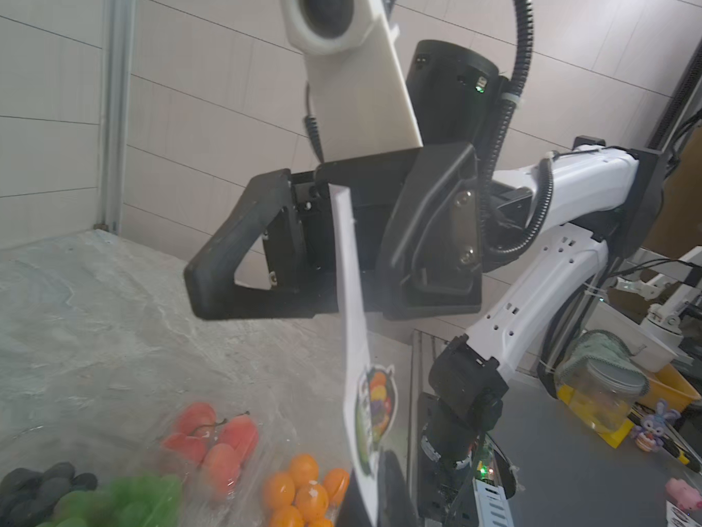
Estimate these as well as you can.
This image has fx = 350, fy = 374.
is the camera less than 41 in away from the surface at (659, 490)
Yes.
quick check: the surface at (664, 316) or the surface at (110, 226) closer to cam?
The surface at (110, 226).
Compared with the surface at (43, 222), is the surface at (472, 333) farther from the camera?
No.
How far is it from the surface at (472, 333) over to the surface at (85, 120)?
30.3 in.
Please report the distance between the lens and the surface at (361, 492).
2.7 in.
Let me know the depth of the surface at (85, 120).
26.9 in.
